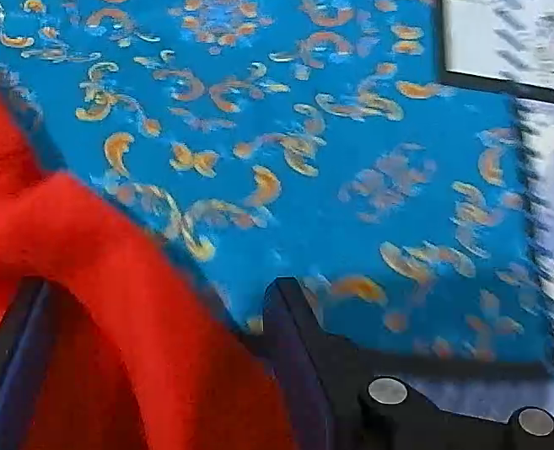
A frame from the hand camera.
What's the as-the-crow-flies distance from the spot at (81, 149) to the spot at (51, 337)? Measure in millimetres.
65 millimetres
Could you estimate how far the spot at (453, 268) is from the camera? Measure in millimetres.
162 millimetres
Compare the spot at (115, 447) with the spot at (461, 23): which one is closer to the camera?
the spot at (115, 447)
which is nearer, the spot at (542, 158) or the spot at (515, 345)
the spot at (515, 345)
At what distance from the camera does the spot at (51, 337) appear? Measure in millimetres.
102 millimetres
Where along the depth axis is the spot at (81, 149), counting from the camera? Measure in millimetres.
146 millimetres
